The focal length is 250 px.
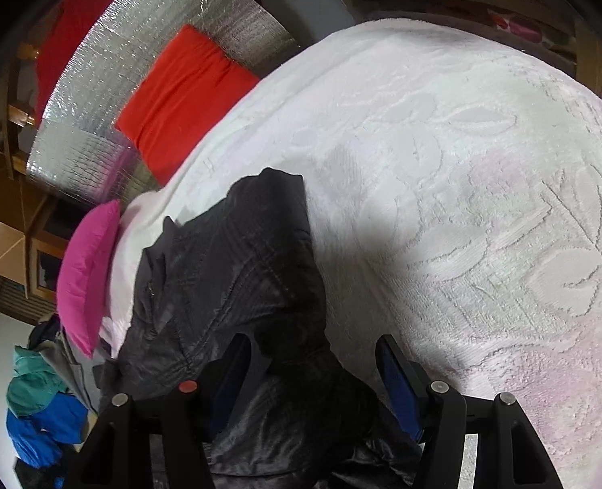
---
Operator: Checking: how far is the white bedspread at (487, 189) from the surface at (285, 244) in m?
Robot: 0.128 m
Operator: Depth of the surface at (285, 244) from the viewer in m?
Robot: Estimated at 0.135 m.
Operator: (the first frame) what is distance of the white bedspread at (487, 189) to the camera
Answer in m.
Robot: Approximately 0.118 m.
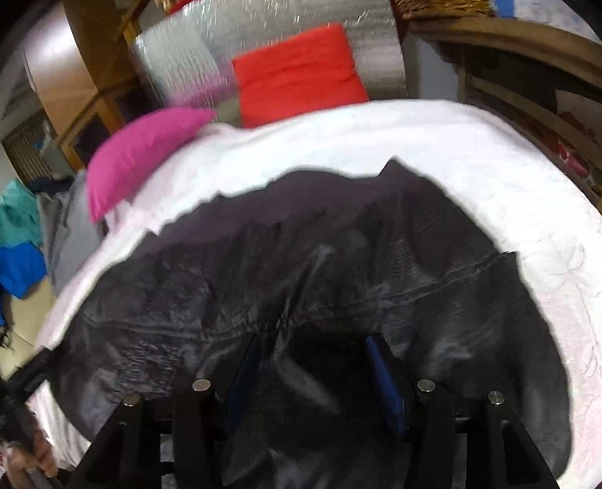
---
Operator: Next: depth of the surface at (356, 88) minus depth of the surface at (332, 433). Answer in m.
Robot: About 0.548 m further away.
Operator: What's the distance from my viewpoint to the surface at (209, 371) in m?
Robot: Close to 0.120 m.
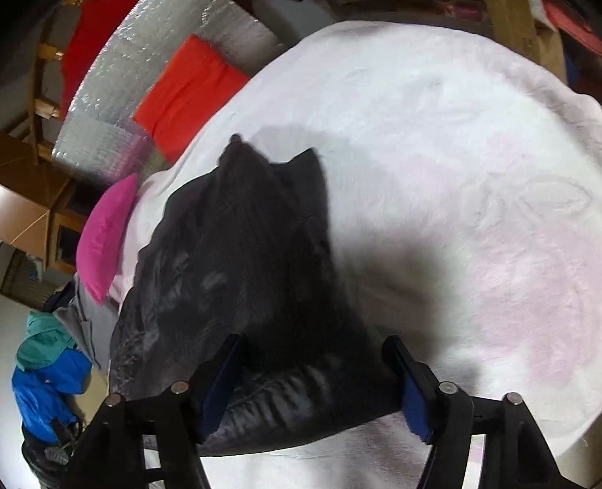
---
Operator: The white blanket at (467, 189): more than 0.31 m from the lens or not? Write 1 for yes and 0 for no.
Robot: 0
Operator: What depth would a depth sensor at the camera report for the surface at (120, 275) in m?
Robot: The depth is 0.675 m.
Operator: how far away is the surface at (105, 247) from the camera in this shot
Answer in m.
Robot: Its depth is about 0.562 m.
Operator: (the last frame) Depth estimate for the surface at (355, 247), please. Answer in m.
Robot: Close to 0.158 m.
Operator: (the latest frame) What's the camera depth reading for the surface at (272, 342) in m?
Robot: The camera is 0.110 m from the surface at (272, 342).
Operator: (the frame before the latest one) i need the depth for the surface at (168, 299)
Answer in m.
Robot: It's roughly 0.164 m from the lens.
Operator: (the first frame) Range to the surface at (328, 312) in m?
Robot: 0.159 m or so.
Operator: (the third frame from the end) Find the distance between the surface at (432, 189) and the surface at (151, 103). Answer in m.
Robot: I get 0.769 m.
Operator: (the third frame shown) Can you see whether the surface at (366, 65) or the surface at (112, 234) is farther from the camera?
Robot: The farther one is the surface at (112, 234).
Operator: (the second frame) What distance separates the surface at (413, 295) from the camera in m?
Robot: That's 0.121 m.
